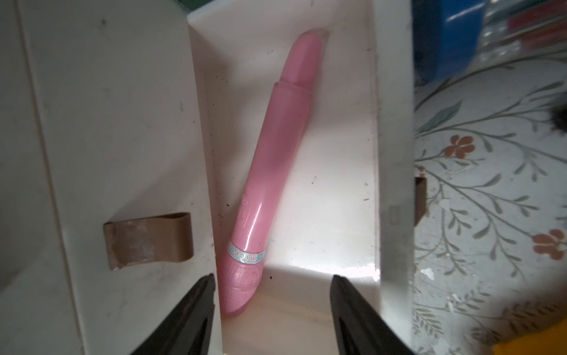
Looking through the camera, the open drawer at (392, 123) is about 9.0 cm away.
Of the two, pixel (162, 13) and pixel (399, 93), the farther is pixel (162, 13).
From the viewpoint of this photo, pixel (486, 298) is 14.2 cm away.
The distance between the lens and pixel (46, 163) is 7.3 cm.
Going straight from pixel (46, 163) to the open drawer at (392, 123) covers 14.0 cm.
